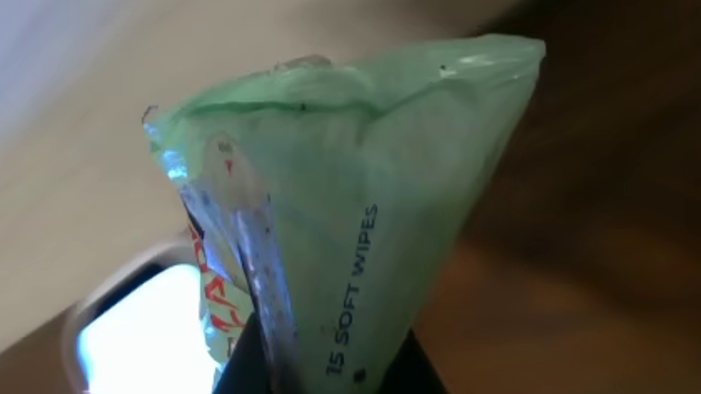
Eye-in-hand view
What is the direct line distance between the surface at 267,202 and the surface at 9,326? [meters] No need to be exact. ~0.41 m
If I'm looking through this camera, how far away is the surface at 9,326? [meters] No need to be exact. ~0.39 m
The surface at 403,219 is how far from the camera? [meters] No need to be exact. ~0.08 m
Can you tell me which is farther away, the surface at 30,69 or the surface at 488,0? the surface at 488,0
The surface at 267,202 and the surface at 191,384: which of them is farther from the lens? the surface at 191,384
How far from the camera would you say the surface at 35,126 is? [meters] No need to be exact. ~0.21 m
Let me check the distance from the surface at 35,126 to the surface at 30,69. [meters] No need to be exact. ~0.04 m
